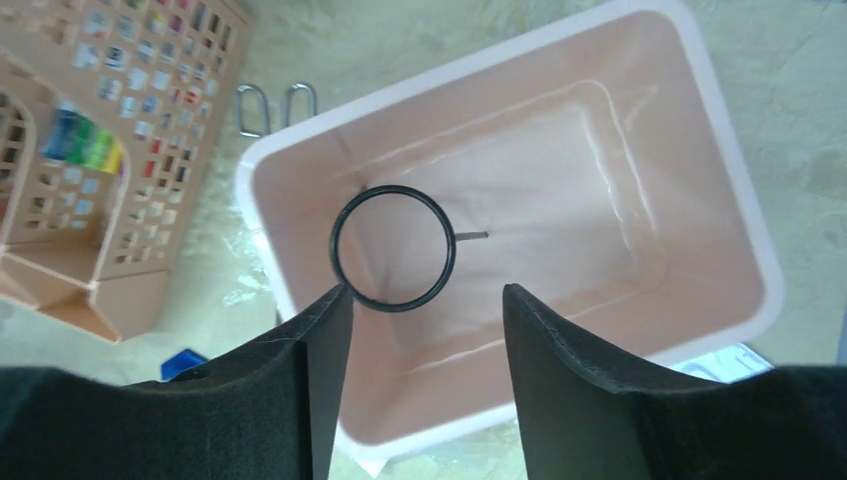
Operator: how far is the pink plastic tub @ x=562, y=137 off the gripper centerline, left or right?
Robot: right 12.0 centimetres
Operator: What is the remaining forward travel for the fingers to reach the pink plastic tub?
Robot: 23.9 centimetres
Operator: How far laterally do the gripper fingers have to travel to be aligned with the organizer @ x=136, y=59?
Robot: left 20.0 centimetres
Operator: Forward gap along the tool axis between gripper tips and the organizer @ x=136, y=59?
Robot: 20.1 centimetres
